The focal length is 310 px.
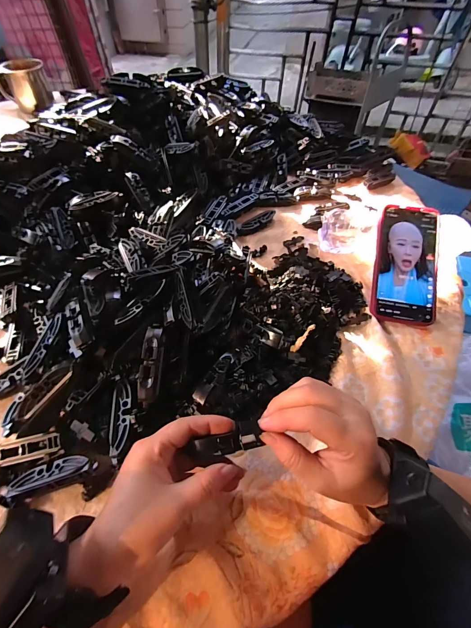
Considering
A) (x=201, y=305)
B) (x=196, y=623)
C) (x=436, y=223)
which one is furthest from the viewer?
(x=436, y=223)

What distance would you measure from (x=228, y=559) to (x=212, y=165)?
1.778 ft

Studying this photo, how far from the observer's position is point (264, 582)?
246 millimetres

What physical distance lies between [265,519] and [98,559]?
13.4 centimetres

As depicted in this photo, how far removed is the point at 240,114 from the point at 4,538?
26.80 inches

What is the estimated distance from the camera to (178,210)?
479 mm

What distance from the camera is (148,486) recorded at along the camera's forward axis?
8.22 inches

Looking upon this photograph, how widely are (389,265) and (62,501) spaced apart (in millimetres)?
446

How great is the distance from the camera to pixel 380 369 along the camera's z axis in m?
0.363

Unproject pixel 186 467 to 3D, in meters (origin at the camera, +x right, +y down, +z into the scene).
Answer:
(-0.041, 0.126, 0.254)

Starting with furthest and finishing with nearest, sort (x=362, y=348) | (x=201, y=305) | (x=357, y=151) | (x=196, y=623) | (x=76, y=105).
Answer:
(x=357, y=151), (x=76, y=105), (x=362, y=348), (x=201, y=305), (x=196, y=623)

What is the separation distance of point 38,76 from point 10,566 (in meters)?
0.971

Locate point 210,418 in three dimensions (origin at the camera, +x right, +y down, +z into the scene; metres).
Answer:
(-0.021, 0.085, 0.254)

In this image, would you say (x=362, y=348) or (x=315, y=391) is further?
(x=362, y=348)

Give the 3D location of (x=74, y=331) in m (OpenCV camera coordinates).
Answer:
(-0.160, 0.017, 0.300)

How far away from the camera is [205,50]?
6.132 feet

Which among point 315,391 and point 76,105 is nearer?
point 315,391

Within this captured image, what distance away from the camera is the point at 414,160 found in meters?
2.225

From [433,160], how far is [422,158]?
0.067 meters

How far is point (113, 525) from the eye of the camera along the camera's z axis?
0.196 m

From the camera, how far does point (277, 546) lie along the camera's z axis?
258 mm

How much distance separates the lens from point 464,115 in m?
2.163

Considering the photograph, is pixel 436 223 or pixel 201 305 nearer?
pixel 201 305
